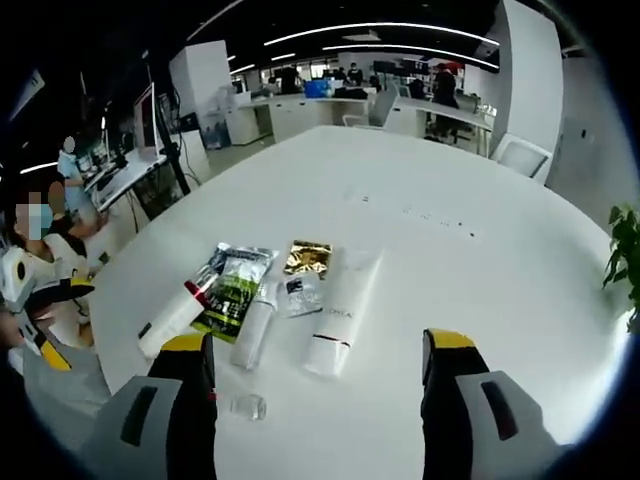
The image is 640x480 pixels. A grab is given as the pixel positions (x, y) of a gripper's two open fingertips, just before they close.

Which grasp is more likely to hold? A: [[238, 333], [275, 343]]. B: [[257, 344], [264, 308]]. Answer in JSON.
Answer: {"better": "A", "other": "too_narrow"}

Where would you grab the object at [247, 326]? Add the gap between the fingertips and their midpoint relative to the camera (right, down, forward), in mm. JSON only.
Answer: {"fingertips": [[236, 328], [280, 344]], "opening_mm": 62, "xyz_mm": [-71, 114, 228]}

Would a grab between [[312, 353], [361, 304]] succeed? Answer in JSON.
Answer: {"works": false, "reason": "too_narrow"}

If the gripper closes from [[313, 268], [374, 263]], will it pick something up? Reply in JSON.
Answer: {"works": false, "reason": "slips"}

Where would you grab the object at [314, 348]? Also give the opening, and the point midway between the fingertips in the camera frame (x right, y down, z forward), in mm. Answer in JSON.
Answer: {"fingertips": [[319, 297], [374, 310]], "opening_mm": 71, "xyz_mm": [37, 78, 252]}

